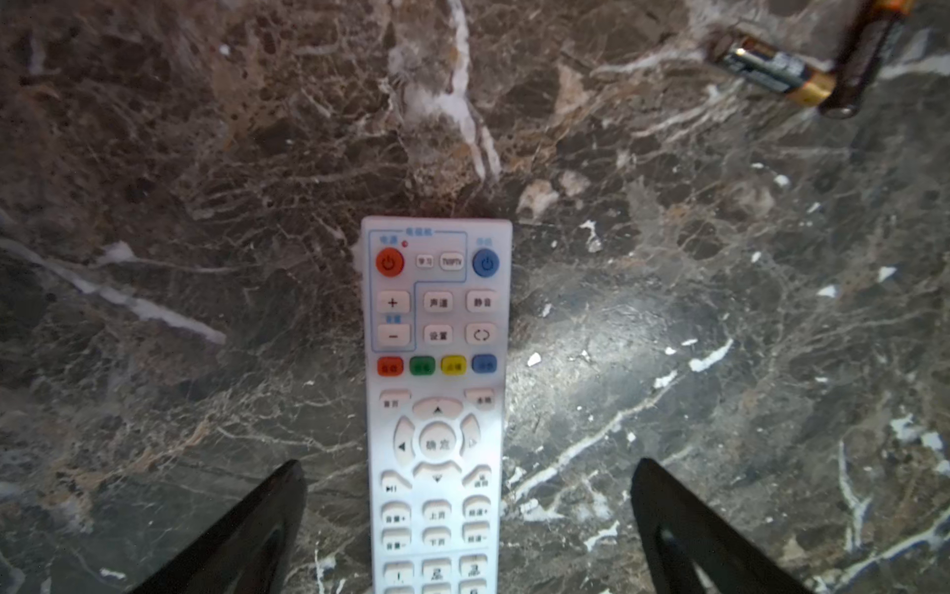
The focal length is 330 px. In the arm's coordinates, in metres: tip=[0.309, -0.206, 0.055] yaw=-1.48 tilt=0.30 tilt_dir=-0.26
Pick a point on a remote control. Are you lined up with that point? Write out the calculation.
Remote control: pixel (437, 267)
Going straight down, the gripper lands at: (454, 423)
Offset right in the image ~ -0.006 m
Offset up in the image ~ 0.053 m
Image right, in the arm's axes = (cos(yaw), sin(yaw)) = (cos(-1.48), sin(-1.48)) = (0.091, -0.996)
Image up, in the arm's axes = (-sin(yaw), cos(yaw)) = (0.996, 0.091)
Move = offset right * image right + offset up * image up = -0.006 * (0.091, -0.996) + 0.053 * (0.996, 0.091) = (0.052, 0.011) m
New position = tip + move = (0.309, -0.206) + (0.052, 0.011) = (0.361, -0.195) m
Distance to move = sqrt(0.052**2 + 0.011**2) = 0.053 m
Lined up (within 0.02 m)? 0.053 >= 0.02, so no
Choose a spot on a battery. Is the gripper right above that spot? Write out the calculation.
Battery: pixel (747, 56)
Going straight down, the gripper lands at: (454, 423)
Offset right in the image ~ 0.101 m
Offset up in the image ~ 0.119 m
Image right, in the arm's axes = (cos(yaw), sin(yaw)) = (cos(-1.48), sin(-1.48)) = (0.091, -0.996)
Image up, in the arm's axes = (-sin(yaw), cos(yaw)) = (0.996, 0.091)
Move = offset right * image right + offset up * image up = 0.101 * (0.091, -0.996) + 0.119 * (0.996, 0.091) = (0.128, -0.090) m
New position = tip + move = (0.309, -0.206) + (0.128, -0.090) = (0.437, -0.296) m
Distance to move = sqrt(0.128**2 + (-0.090)**2) = 0.156 m
Lined up (within 0.02 m)? 0.156 >= 0.02, so no
